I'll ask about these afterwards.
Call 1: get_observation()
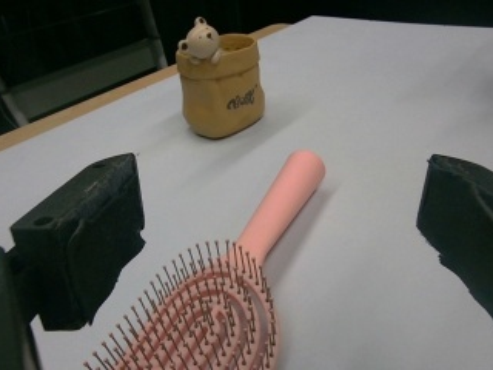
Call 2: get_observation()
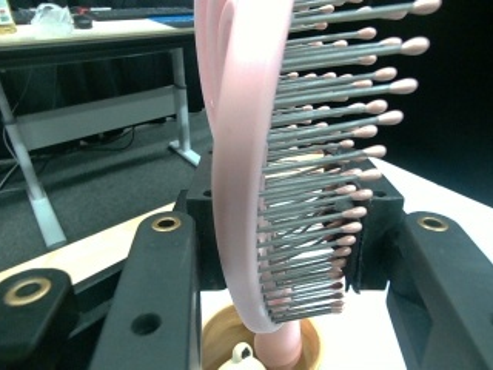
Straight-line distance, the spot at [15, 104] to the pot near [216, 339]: 63.3 in.
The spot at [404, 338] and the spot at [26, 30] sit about 48.4 in from each other.
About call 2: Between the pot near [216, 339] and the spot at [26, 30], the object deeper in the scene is the spot at [26, 30].
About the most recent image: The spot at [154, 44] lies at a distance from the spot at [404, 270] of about 42.5 in.
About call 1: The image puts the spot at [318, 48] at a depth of 20.2 in.
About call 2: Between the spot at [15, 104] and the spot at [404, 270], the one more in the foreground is the spot at [404, 270].
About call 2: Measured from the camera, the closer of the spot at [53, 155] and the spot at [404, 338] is the spot at [404, 338].
